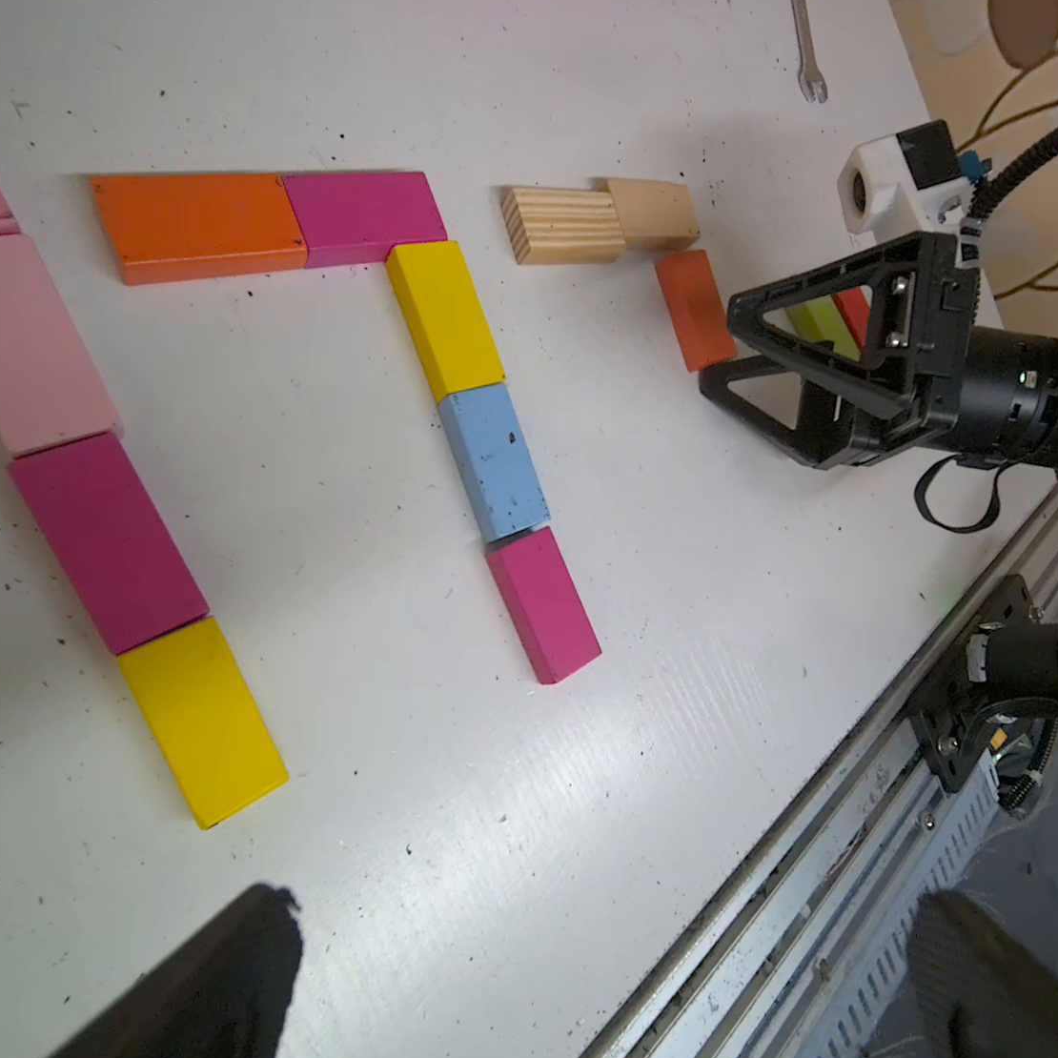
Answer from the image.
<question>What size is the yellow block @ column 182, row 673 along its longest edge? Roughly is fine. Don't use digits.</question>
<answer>six centimetres</answer>
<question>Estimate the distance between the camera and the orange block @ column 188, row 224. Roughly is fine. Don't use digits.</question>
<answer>twenty-two centimetres</answer>
